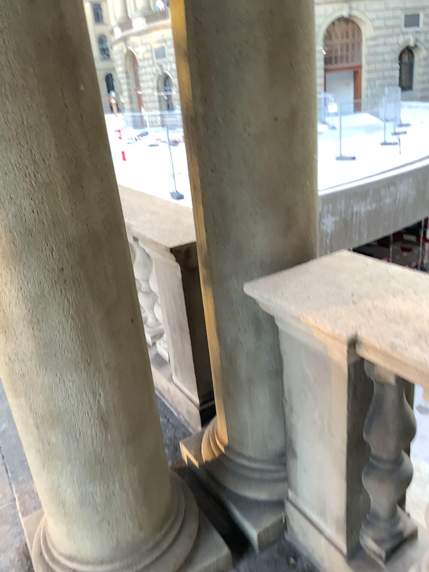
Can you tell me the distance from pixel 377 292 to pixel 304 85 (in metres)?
0.61

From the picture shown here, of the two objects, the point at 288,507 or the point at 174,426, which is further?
the point at 174,426

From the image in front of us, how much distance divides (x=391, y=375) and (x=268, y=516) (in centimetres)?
80

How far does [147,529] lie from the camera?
1.48 m

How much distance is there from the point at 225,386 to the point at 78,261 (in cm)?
86

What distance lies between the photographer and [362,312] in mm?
1099

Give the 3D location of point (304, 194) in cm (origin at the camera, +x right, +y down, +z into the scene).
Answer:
(27, -26, 144)

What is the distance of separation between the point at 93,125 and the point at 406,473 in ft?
4.00

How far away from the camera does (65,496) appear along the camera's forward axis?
4.49ft

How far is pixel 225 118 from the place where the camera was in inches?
51.5

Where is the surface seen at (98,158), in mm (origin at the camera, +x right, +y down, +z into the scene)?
(-274, -288, 1129)

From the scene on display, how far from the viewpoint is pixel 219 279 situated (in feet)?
5.04

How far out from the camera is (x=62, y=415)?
4.09ft

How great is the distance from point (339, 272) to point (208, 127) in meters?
0.55

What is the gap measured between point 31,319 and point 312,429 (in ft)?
2.75

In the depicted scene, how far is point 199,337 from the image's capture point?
193 centimetres

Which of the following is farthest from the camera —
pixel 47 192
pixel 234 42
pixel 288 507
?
pixel 288 507

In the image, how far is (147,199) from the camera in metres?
2.23

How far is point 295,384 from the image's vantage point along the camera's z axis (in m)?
1.41

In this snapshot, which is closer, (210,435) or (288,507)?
(288,507)

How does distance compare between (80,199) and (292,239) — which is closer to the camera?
(80,199)

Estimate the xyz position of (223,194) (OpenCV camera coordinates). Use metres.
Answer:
(0.03, -0.25, 1.40)

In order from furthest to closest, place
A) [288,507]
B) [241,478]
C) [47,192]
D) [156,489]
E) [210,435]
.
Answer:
1. [210,435]
2. [241,478]
3. [288,507]
4. [156,489]
5. [47,192]
